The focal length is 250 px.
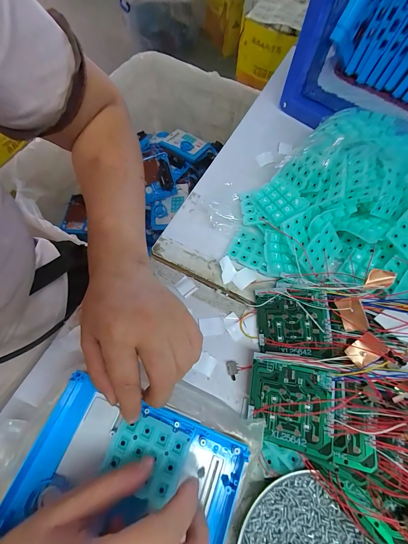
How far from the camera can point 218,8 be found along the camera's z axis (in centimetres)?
147.5

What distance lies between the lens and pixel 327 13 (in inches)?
14.24

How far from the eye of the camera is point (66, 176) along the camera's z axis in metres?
0.928

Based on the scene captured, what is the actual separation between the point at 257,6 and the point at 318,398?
1.637 m

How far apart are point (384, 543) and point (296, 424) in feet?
0.289

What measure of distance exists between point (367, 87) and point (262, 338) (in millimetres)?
509

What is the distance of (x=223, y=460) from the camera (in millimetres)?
213

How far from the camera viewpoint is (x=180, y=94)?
1.013 m

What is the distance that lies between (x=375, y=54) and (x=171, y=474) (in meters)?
0.656

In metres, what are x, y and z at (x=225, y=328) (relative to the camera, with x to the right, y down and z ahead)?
(0.024, 0.065, 0.290)

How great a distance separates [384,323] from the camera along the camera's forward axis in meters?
0.225

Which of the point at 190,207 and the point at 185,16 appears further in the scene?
the point at 185,16

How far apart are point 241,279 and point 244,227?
0.232ft

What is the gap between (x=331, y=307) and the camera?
24.3 cm

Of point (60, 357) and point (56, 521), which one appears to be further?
point (60, 357)

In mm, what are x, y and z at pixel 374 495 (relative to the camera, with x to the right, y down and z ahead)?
(132, 174, 197)

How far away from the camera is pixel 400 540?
18.0 centimetres

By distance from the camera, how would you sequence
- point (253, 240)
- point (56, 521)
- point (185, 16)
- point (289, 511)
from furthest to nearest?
point (185, 16) → point (253, 240) → point (289, 511) → point (56, 521)

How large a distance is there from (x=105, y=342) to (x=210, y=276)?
0.151m

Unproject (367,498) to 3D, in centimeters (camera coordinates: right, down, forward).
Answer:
(12.7, 17.6, 19.7)

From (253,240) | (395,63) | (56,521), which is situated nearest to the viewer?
(56,521)

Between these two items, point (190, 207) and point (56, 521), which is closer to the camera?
point (56, 521)

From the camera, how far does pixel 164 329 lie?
0.199 meters
